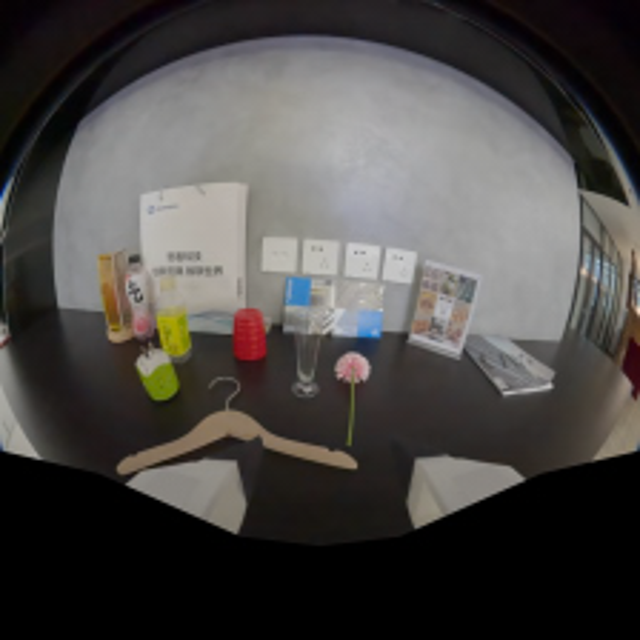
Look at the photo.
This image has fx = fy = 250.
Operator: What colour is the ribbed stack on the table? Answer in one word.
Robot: Red
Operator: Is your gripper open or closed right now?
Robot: My gripper is open.
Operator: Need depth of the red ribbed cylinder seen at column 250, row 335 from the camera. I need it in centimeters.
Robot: 47.0
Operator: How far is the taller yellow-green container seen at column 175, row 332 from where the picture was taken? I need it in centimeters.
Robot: 41.6
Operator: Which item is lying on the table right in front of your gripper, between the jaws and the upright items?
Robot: The wooden clothes hanger
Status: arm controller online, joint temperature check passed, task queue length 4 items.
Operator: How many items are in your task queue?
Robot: There are 4 items in my task queue.
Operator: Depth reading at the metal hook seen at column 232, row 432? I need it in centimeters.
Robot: 30.2
